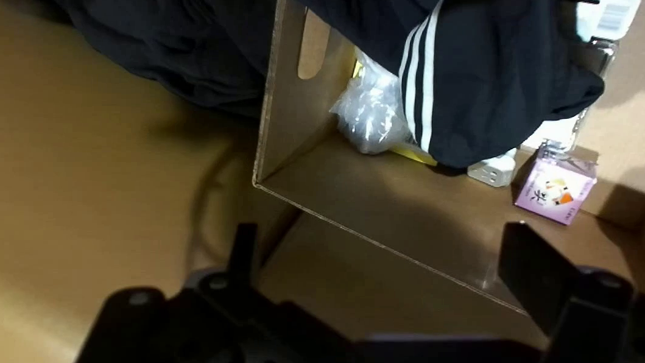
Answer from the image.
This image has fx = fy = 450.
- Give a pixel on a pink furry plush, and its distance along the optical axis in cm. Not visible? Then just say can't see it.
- can't see it
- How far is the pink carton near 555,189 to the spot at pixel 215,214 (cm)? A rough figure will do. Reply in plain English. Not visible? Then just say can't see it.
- Somewhere around 37 cm.
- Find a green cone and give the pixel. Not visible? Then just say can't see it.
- can't see it
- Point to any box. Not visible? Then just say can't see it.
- 394,211
